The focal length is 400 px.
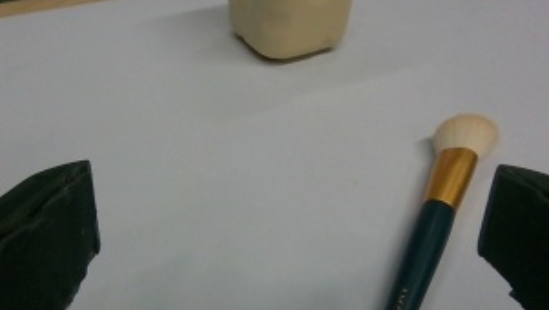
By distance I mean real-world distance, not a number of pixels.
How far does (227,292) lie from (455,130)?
0.532ft

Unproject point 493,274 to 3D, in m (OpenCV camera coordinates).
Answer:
(0.105, 0.058, 0.194)

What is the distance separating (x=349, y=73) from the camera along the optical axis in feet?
1.059

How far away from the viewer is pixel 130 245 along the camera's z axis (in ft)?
0.631

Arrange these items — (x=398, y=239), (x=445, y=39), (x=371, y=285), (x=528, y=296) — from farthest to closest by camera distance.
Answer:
(x=445, y=39), (x=398, y=239), (x=371, y=285), (x=528, y=296)

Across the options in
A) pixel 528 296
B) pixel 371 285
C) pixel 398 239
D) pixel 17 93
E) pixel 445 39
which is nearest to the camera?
pixel 528 296

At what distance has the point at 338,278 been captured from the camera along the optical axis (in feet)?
0.615

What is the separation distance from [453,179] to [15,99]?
0.292 metres

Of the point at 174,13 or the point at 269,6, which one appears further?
the point at 174,13

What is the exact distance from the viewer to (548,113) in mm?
298

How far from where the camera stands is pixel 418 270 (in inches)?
6.97

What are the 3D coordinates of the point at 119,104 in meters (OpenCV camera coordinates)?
(-0.110, -0.036, 0.276)

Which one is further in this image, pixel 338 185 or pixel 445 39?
pixel 445 39

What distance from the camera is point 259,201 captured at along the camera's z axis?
0.219 m

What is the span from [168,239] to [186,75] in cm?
15.4

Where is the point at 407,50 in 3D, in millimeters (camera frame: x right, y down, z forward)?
(117, -92, 357)

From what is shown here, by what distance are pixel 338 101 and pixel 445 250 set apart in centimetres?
13.2

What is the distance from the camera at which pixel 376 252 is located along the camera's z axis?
200 mm

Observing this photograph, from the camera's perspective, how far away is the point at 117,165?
0.762ft

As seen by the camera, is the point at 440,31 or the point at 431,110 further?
the point at 440,31

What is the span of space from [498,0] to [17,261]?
525mm

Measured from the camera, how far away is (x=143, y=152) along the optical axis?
241mm

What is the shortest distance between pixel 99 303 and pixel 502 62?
357 millimetres
